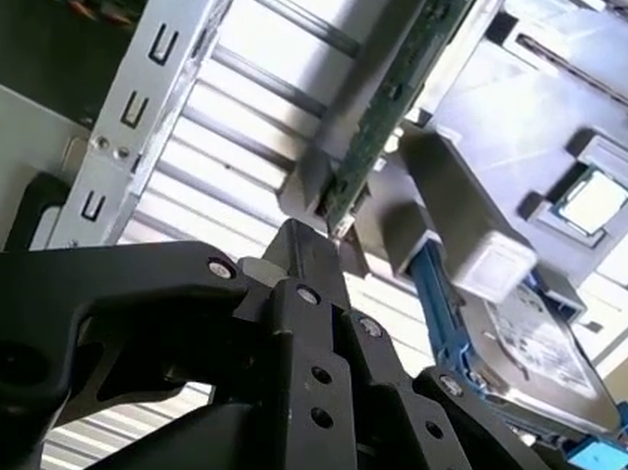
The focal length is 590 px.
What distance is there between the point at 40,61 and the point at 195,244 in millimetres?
147

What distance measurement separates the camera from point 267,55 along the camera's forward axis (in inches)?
13.43

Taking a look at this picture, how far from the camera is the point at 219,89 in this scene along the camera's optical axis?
348 millimetres

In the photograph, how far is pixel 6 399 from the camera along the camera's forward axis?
6.2 cm

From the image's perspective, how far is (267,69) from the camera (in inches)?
13.55

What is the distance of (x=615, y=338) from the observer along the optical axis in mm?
450

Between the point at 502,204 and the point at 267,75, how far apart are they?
0.168 metres

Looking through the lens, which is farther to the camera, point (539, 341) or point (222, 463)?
point (539, 341)

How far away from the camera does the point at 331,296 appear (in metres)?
0.129

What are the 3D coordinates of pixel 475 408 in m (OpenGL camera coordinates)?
(0.031, -0.033, -0.112)

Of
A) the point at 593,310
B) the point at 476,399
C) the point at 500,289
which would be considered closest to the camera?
the point at 476,399

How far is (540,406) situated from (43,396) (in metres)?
0.257

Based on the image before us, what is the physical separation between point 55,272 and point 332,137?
0.937ft

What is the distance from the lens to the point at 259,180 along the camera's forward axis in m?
0.377

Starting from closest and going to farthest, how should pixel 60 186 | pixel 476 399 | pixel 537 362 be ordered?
pixel 476 399 < pixel 60 186 < pixel 537 362

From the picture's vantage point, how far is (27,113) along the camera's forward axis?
0.639 feet

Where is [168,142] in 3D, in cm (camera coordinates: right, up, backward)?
(-8.9, 5.7, -36.1)

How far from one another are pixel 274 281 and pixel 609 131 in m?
0.306

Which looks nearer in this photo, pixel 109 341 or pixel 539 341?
pixel 109 341

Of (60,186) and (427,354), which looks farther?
(427,354)

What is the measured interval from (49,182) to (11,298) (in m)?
0.138

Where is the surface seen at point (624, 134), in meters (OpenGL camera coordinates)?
(0.185, 0.059, -0.365)

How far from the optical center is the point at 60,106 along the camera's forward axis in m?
0.201
